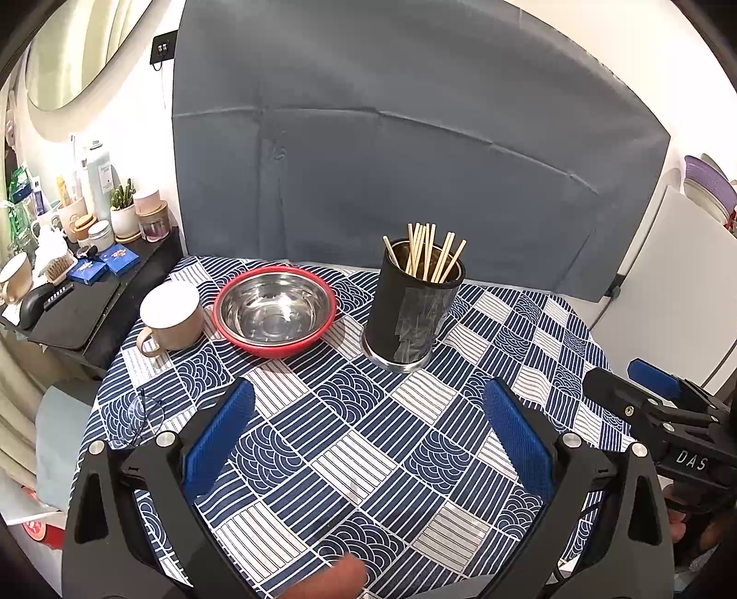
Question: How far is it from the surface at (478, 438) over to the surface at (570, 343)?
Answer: 38.2 centimeters

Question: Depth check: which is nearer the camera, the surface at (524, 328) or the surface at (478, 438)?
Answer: Should be the surface at (478, 438).

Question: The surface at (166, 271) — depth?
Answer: The depth is 47.4 centimeters.

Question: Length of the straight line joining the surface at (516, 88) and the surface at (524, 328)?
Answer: Straight line: 48.2 centimeters.

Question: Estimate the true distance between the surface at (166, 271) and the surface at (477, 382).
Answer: Somewhere around 62.0 centimeters.

